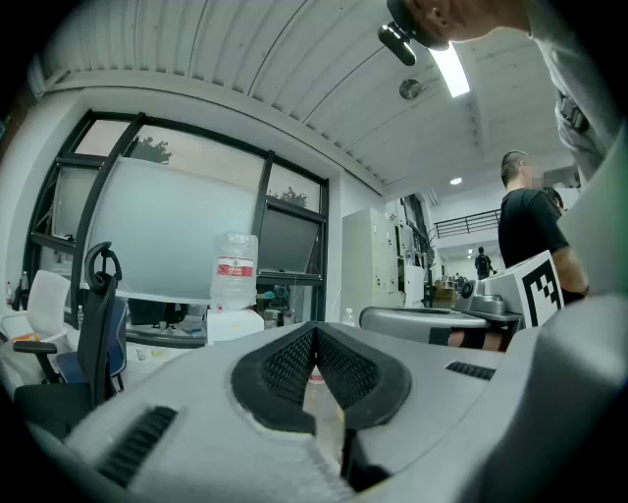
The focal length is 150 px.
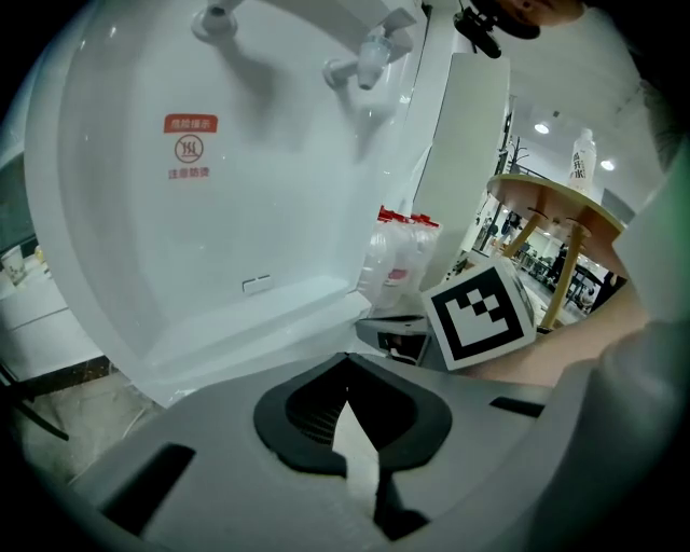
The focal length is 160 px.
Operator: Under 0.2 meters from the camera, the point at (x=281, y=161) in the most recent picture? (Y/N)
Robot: Y
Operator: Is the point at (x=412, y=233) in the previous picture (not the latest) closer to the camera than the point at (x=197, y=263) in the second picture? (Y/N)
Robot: N
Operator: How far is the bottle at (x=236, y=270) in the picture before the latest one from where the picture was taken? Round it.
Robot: about 0.7 meters
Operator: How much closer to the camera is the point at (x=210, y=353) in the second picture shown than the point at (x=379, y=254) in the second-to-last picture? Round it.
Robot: 1.3 meters
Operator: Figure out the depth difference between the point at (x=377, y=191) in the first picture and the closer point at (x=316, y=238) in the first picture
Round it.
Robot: about 0.6 meters
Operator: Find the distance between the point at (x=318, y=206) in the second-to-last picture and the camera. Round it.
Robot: about 2.2 meters
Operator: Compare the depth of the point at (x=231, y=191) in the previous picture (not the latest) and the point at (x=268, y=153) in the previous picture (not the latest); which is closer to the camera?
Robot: the point at (x=231, y=191) in the previous picture (not the latest)
